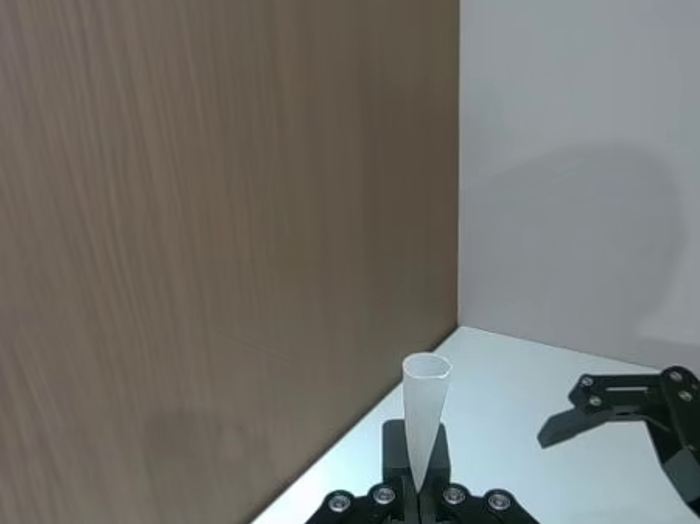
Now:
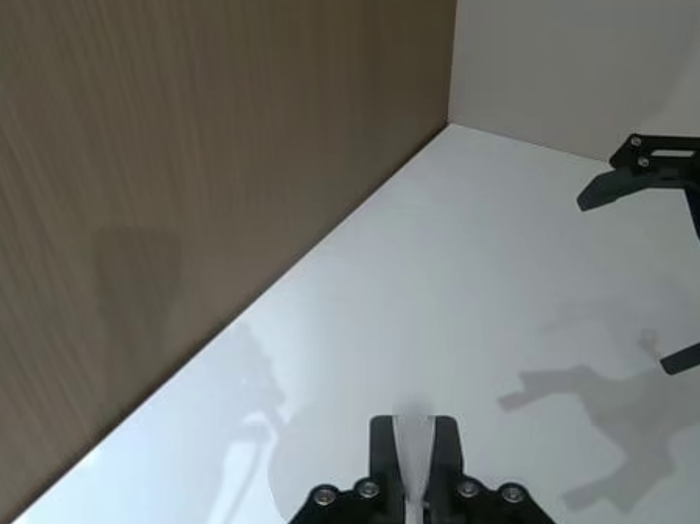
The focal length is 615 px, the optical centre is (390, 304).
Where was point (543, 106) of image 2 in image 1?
[546, 309]
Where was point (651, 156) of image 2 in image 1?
[604, 393]
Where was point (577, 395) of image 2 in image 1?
out of view
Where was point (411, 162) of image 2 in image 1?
hidden
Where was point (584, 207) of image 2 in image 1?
[544, 444]
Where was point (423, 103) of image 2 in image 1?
[432, 310]
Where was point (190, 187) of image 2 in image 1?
[197, 409]
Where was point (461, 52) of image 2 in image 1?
[466, 262]
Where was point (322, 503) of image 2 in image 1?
on the gripper
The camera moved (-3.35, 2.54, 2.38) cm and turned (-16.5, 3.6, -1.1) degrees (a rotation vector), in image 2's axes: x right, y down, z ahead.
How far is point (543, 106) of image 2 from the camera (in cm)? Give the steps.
Same point in image 1: (546, 309)
Lens distortion: small
Corrected for the turn = (546, 309) rotated by (16.5, -3.6, 1.1) degrees = (512, 131)
Shift in x = 512 - 543 = -31 px
Pixels from centre = 512 - 390 = 122 px
Depth = (focal length * move right - pixels from centre * move ahead) / shift = (615 * (-3.35) - 122 * 2.38) / (-31) = (-2060.25 - 290.36) / (-31) = -2350.61 / (-31) = 75.8 cm
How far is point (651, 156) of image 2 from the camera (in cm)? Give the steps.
Same point in image 1: (604, 393)
Lens distortion: small
Corrected for the turn = (604, 393) rotated by (16.5, -3.6, 1.1) degrees = (561, 218)
Shift in x = 561 - 651 = -90 px
Pixels from centre = 561 - 390 = 171 px
Depth = (focal length * move right - pixels from centre * move ahead) / shift = (615 * (-3.35) - 171 * 2.38) / (-90) = (-2060.25 - 406.98) / (-90) = -2467.23 / (-90) = 27.4 cm
